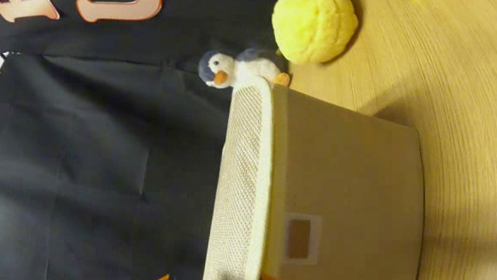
Depth estimate for the yellow plush ball near (x=314, y=18), please. -> From the lens, the yellow plush ball near (x=314, y=18) is about 37.2 centimeters away.
Which of the two, the beige storage box near (x=354, y=202) or the small penguin toy near (x=235, y=70), is further from the camera? -> Out of the beige storage box near (x=354, y=202) and the small penguin toy near (x=235, y=70), the one further from the camera is the small penguin toy.
Please tell me the depth of pixel (x=339, y=188) as seen from the camera. -> The scene depth at pixel (x=339, y=188) is 19.3 centimeters.
What's the range from the camera to pixel (x=202, y=41)? -> The image puts pixel (x=202, y=41) at a depth of 96.3 centimeters.
I want to know how far pixel (x=7, y=197) is from the camera. -> The distance between the lens and pixel (x=7, y=197) is 81.5 centimeters.
The beige storage box near (x=354, y=202) to the yellow plush ball near (x=314, y=18), how far? -> The beige storage box near (x=354, y=202) and the yellow plush ball near (x=314, y=18) are 31.2 centimeters apart.
Next, the distance between pixel (x=51, y=69) and the small penguin toy near (x=235, y=70). -> The distance separating pixel (x=51, y=69) and the small penguin toy near (x=235, y=70) is roughly 100.0 centimeters.
Is pixel (x=51, y=69) farther from the camera than pixel (x=65, y=13)? Yes or no? -> Yes
